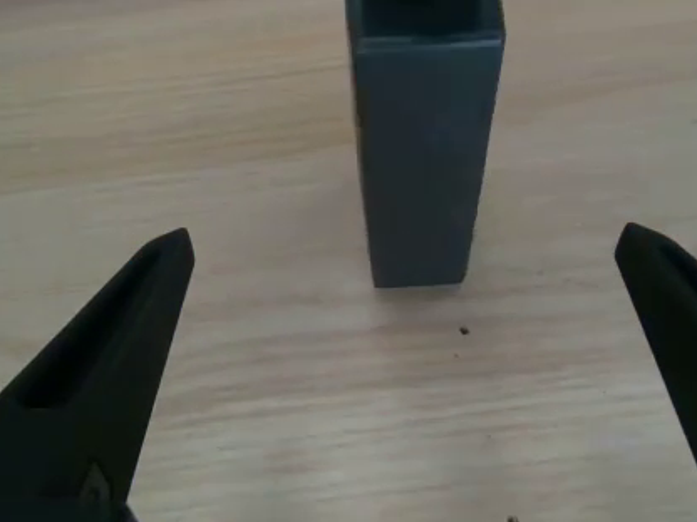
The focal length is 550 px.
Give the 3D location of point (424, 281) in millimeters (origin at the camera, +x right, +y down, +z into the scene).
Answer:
(26, 7, 189)

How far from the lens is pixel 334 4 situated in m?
0.30

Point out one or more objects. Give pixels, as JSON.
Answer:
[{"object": "bottle", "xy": [424, 126]}]

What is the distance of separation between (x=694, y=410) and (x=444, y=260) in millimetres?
97

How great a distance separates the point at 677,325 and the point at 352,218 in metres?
0.13

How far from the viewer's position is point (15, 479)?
0.218 ft

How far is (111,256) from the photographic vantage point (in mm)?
205

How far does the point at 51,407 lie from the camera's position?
0.08 meters

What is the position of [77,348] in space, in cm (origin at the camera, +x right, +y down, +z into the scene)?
(-4.2, 1.4, 8.7)

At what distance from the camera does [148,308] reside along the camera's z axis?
9.8cm

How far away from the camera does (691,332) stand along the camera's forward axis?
0.297 ft

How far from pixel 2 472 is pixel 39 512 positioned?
0.01m

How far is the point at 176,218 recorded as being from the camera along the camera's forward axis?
21.3cm

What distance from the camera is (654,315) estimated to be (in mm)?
103
